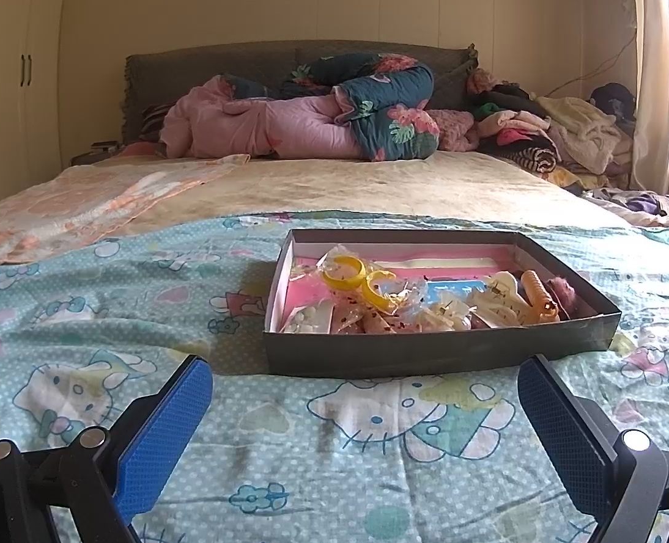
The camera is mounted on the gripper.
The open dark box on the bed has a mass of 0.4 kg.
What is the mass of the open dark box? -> 0.4 kg
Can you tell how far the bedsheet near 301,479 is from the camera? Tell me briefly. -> Its depth is about 0.18 m.
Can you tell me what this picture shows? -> A gripper with blue pads faces an open dark box of small wrapped items on a bed with a Hello Kitty cover, with rumpled bedding and piled clothes behind it.
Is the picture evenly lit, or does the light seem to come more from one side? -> The light comes more from the right side, where the curtain is bright.
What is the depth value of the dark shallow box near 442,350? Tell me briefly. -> I'd say 0.25 m.
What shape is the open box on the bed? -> Rectangular
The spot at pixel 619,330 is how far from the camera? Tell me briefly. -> 0.29 m, roughly.
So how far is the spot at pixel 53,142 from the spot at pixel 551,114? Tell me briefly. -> Close to 3.31 m.
